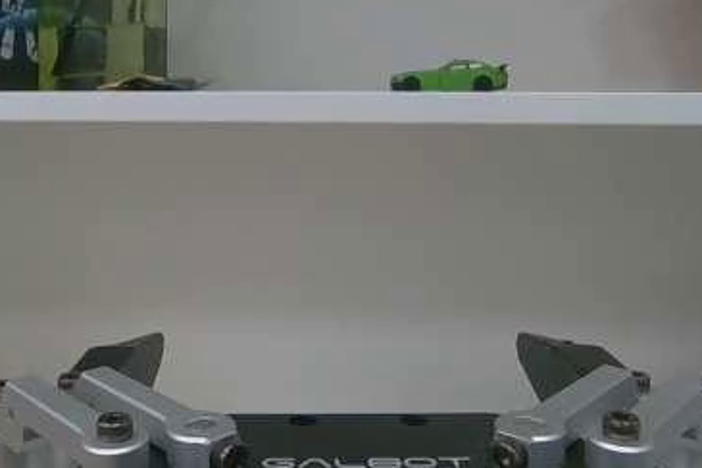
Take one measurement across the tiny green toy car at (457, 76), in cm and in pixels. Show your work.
True size: about 8.0 cm
Edges: (393, 76), (508, 76)
Apparent size = 508 - 393 = 115 px
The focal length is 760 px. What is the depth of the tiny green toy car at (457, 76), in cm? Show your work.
Distance from the camera = focal length * true size / apparent size = 760 * 8.0 / 115 = 52.9 cm
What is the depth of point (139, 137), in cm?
70.8
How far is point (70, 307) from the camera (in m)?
0.73
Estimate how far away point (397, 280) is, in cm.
69.4
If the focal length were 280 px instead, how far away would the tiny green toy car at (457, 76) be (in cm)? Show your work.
Distance from the camera = focal length * true size / apparent size = 280 * 8.0 / 115 = 19.5 cm
